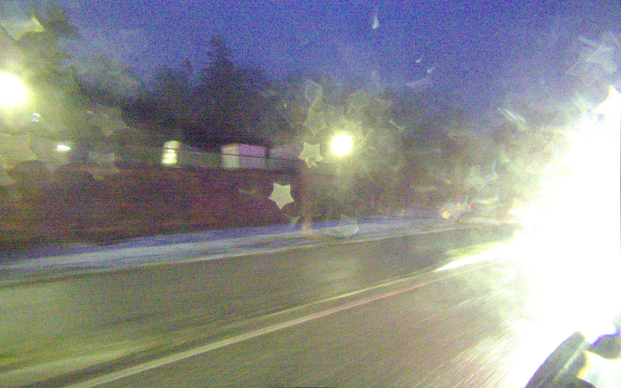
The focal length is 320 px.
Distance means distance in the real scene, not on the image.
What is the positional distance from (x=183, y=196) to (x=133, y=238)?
5.45 m

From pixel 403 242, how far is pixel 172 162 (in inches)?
675

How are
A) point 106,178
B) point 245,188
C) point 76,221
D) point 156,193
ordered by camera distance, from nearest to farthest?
point 76,221
point 106,178
point 156,193
point 245,188

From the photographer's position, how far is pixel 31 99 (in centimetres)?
2637

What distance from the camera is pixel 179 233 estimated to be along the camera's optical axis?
45.5 ft

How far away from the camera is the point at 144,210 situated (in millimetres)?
15847

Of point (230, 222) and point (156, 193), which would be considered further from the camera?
point (230, 222)

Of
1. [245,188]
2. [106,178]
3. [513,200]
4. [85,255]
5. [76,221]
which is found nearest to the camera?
[85,255]

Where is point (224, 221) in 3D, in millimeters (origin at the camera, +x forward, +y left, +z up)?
(19665, 5025, -1855)

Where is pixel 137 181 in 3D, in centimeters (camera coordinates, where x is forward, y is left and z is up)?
(1568, 823, 39)

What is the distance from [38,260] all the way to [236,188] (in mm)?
13242

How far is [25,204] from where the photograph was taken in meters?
12.2

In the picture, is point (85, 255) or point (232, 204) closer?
point (85, 255)

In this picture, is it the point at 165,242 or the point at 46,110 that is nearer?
the point at 165,242

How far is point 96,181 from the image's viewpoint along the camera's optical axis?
14.3 meters

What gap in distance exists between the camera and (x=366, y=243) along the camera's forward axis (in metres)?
9.09

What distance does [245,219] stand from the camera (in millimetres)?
20977

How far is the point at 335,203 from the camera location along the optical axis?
29.6m

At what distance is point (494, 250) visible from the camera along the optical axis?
7.98 meters

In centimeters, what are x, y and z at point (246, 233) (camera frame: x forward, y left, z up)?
(1409, 260, -182)

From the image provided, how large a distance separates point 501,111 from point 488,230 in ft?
57.0

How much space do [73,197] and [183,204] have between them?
5097 mm

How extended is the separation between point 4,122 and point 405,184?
36.3 m
